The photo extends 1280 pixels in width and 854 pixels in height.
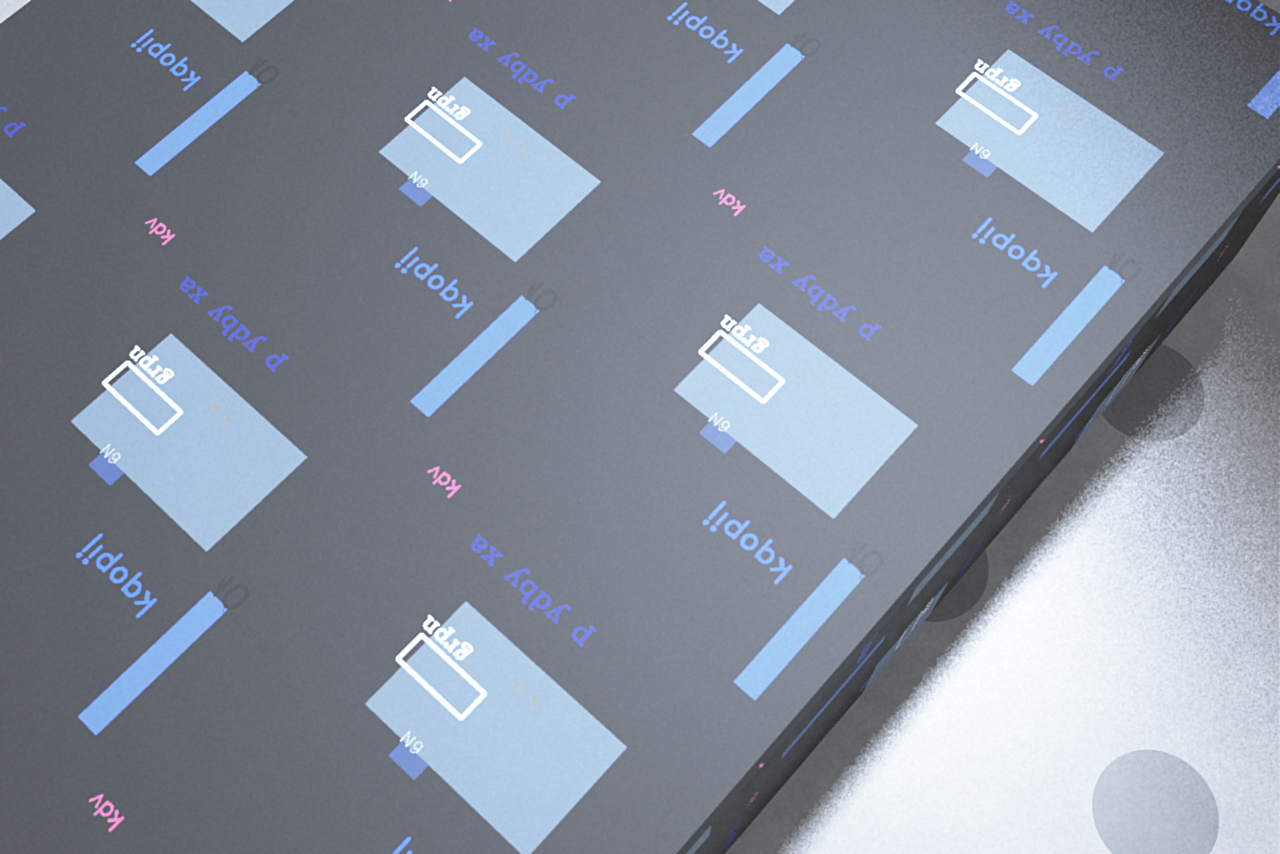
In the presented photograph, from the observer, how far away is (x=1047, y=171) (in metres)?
0.209

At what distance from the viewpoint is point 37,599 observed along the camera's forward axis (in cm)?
18.6

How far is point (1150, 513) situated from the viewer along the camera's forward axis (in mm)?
248

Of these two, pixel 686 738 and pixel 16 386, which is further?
pixel 16 386

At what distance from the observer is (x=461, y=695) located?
0.181m

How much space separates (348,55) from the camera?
0.219 metres

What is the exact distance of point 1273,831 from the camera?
22.7 centimetres

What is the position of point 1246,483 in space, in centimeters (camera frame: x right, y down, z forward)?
(10.2, 0.9, 25.0)

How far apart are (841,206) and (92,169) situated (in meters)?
0.106

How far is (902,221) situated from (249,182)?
9.2cm

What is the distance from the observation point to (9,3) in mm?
295

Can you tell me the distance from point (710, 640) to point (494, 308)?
54 mm

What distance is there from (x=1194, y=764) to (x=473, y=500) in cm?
12.3

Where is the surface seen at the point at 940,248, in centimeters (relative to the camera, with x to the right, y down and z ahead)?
(4.1, -2.4, 20.4)

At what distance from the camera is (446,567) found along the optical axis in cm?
18.7

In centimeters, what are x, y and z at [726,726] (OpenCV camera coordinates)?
(1.0, 3.6, 17.8)

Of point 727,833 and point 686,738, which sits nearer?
point 686,738

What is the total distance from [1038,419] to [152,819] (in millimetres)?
120

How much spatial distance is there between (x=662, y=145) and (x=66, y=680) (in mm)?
106

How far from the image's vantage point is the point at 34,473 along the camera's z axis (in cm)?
19.3
